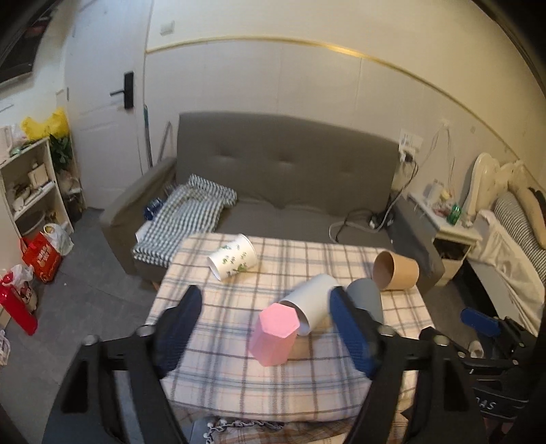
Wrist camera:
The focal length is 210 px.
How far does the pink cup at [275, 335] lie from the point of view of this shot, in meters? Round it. Roughly 0.23 m.
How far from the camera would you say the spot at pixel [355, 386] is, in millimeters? Roughly 247 mm.
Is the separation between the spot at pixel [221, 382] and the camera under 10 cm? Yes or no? No.
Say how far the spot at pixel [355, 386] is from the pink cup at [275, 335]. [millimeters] Roughly 179 mm.
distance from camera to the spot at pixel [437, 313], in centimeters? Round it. Roughly 91 cm.
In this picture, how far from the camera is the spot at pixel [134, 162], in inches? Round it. Roughly 46 in.
